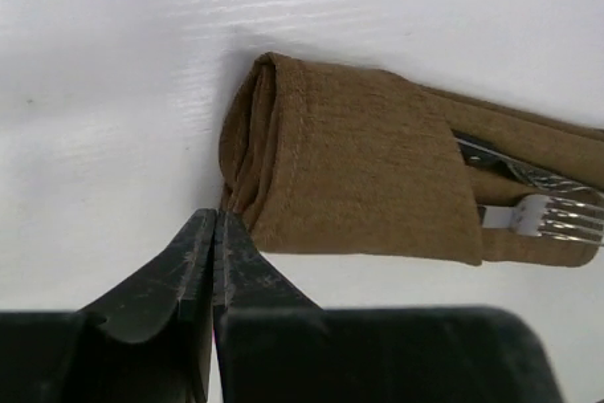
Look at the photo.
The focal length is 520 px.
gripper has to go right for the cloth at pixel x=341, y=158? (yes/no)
yes
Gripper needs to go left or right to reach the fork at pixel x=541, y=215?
right
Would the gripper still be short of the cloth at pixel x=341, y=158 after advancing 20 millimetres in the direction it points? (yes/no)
yes
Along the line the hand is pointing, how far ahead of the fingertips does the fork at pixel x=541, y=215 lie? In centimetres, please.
6.9
